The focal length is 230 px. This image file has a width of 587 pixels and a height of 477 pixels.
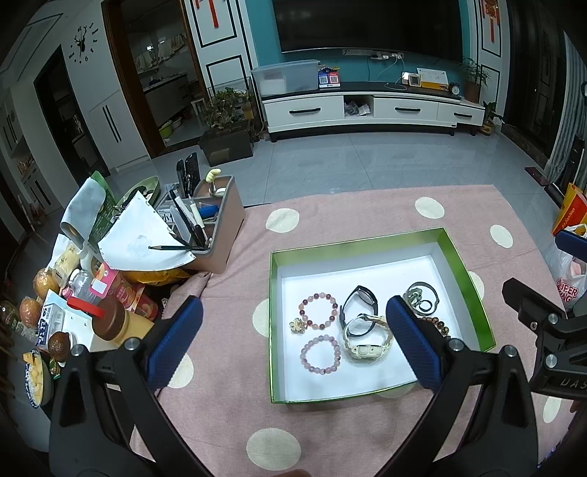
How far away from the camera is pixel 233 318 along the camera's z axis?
1.089 ft

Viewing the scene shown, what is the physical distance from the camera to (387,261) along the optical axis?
34.8 cm

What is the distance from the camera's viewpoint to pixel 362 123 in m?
1.592

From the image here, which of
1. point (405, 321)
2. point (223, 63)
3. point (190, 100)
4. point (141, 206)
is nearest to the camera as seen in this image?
point (405, 321)

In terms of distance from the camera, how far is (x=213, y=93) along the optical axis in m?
1.625

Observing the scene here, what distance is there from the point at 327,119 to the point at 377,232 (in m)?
1.446

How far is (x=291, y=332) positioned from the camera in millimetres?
303

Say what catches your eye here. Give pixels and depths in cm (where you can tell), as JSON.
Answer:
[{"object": "black band", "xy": [361, 297]}, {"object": "cream watch", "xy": [367, 349], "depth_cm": 23.4}, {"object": "green-walled tray", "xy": [473, 294], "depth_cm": 22.2}, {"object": "small gold flower charm", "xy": [296, 326], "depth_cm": 29.8}, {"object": "TV cabinet", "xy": [374, 110], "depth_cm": 148.2}, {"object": "pen organiser", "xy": [217, 228], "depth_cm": 37.2}]

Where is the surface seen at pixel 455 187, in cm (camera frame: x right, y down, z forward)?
(40.3, -11.2, 45.0)

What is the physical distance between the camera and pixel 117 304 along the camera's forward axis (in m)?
0.214

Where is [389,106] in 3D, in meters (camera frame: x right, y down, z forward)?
(0.744, -0.979, 1.437)

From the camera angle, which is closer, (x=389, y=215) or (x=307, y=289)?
(x=307, y=289)

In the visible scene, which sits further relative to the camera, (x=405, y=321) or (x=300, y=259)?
(x=300, y=259)

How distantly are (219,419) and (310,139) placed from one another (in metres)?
1.793

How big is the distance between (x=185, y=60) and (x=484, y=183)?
4130 mm

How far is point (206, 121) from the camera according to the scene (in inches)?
62.83

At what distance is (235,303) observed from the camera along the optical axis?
350mm

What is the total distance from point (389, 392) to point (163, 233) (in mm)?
434
